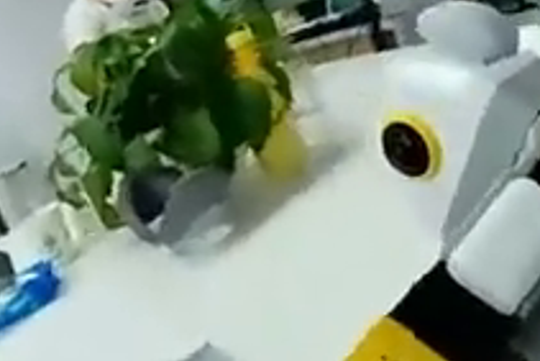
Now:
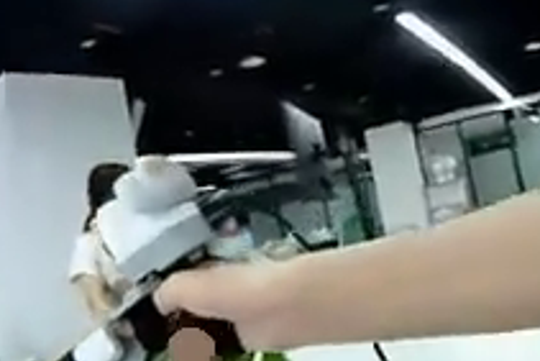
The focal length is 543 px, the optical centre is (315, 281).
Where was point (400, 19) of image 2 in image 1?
out of view
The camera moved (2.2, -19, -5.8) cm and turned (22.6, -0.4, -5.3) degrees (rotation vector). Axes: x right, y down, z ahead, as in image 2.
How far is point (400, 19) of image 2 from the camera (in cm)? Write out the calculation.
In image 1: out of view, so can't triangulate
Depth by eye ≈ 376.9 cm
